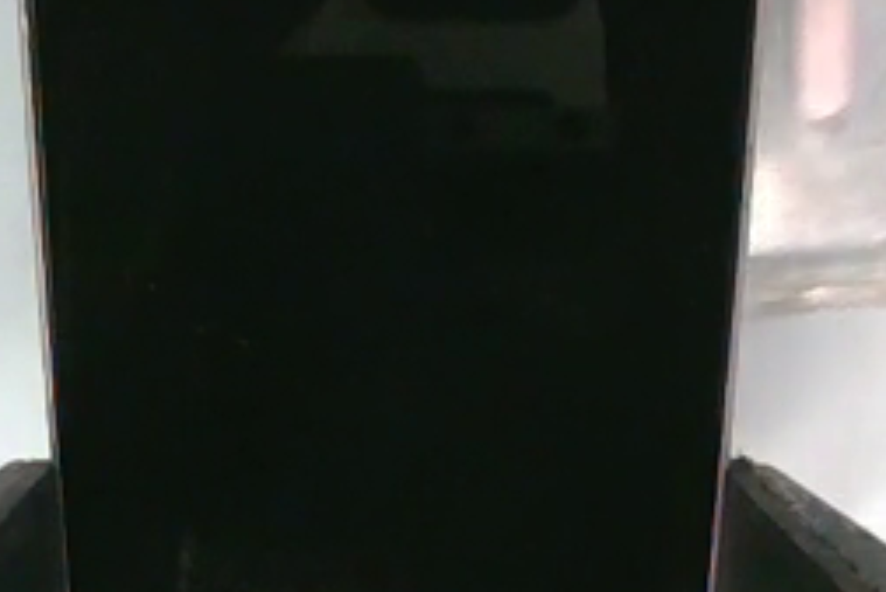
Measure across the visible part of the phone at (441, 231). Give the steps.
Actual size ≈ 7.2 cm
Edges: (43, 231), (740, 231)
Apparent size = 740 − 43 = 697 px
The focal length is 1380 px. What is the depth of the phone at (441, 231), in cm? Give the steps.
Depth = focal length × actual size ÷ apparent size = 1380 × 7.2 ÷ 697 = 14.3 cm
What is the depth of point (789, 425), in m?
0.188
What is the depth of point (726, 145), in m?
0.140
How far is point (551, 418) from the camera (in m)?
0.148
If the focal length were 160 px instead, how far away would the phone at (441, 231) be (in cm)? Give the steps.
Depth = focal length × actual size ÷ apparent size = 160 × 7.2 ÷ 697 = 1.7 cm
